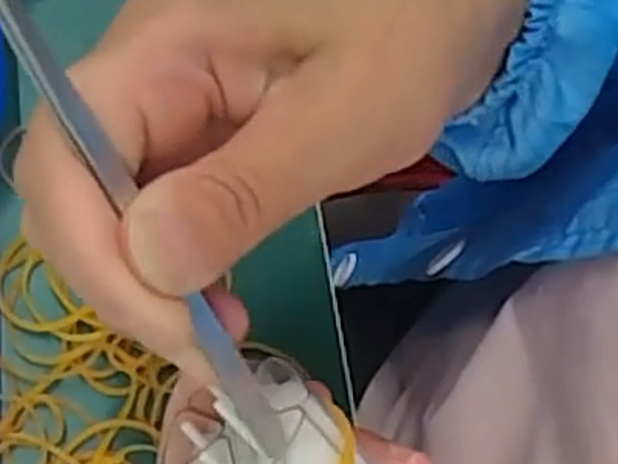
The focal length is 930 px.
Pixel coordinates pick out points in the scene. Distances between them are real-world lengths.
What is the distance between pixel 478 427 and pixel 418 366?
0.10 meters

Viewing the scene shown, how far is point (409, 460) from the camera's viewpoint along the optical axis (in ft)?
0.77

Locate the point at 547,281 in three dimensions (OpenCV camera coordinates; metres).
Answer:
(0.074, 0.016, 0.312)

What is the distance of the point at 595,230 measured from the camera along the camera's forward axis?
285mm

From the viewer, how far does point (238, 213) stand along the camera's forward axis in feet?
0.59

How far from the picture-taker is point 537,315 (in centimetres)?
31.9

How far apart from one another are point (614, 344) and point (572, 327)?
0.077ft

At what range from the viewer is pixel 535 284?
32.2 cm

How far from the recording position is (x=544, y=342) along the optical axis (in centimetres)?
31.1

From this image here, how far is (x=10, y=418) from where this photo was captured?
289 mm

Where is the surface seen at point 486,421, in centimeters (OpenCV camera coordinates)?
(5.8, 6.4, 32.8)

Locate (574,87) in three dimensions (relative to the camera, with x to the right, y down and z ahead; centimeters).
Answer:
(7.4, -4.1, 28.4)

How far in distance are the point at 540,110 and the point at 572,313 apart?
2.39 inches

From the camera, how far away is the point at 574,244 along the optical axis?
0.962ft

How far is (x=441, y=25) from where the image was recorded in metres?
0.21
